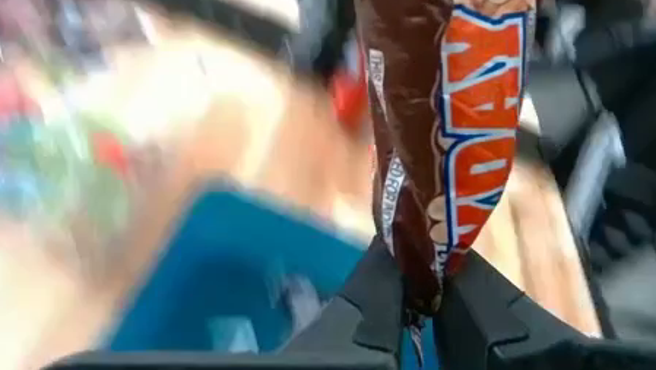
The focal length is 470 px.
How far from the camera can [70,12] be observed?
1.775 feet

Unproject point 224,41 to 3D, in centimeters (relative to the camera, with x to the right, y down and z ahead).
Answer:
(-13.1, -18.3, 61.5)

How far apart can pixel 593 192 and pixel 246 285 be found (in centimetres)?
48.0

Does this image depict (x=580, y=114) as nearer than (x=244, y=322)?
No

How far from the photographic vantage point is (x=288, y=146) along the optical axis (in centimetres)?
52.4

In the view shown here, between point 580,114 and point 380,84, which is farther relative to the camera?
point 580,114

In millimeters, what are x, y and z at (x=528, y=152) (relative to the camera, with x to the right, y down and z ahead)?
(293, -47, 667)

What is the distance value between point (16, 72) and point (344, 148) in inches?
12.86

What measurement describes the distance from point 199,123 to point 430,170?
455 mm

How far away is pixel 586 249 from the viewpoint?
0.580 m

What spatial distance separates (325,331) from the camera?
0.210ft

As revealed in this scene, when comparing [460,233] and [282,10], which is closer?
[460,233]

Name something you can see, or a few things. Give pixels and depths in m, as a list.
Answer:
- red-brown candy bar (449,72): 0.069 m

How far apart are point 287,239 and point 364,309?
1.016ft

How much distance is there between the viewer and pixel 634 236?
718mm

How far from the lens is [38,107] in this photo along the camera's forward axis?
44.1cm

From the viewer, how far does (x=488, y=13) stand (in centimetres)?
6.6

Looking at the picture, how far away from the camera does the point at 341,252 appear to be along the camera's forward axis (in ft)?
1.226
